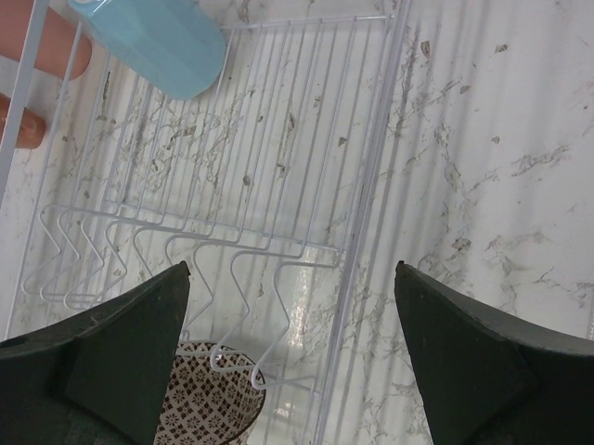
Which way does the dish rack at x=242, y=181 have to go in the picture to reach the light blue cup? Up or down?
up

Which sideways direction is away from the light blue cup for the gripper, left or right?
right

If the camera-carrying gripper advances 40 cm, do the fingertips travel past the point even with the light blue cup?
yes

